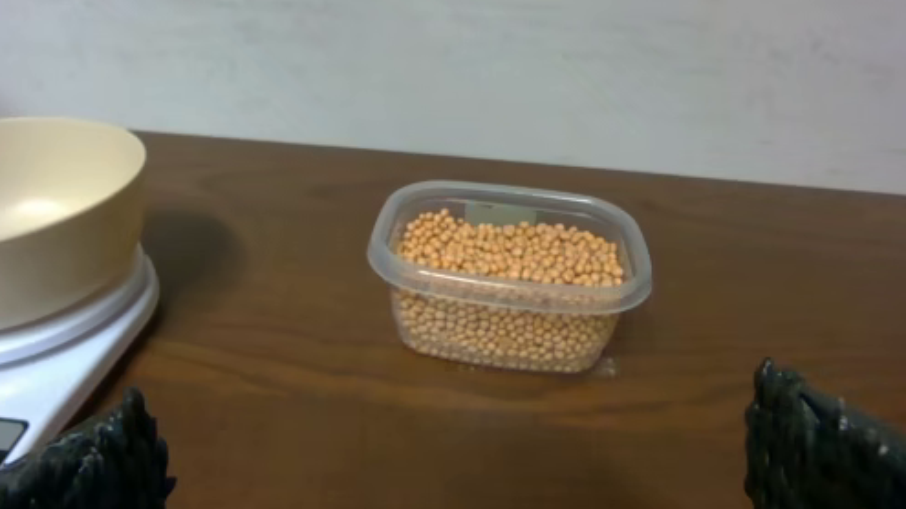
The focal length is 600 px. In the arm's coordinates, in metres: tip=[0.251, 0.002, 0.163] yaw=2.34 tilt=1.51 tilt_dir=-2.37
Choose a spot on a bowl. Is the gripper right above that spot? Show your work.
Bowl: pixel (2, 198)
Going straight down, the gripper lands: below the picture
Offset right in the picture ≈ -0.280 m
Offset up in the picture ≈ 0.276 m
Picture right, in the arm's axes = (cos(yaw), sin(yaw)) = (cos(2.34), sin(2.34)) = (-0.696, 0.718)
Picture up, in the arm's axes = (-sin(yaw), cos(yaw)) = (-0.718, -0.696)
Move = offset right × picture right + offset up × picture up = -0.280 × (-0.696, 0.718) + 0.276 × (-0.718, -0.696) = (-0.003, -0.393) m
Target = tip + move = (0.251, 0.002) + (-0.003, -0.393) = (0.248, -0.391) m
Length of the move = √((-0.003)² + (-0.393)²) = 0.393 m
Lined up (within 0.02 m)? 0.393 ≥ 0.02, so no
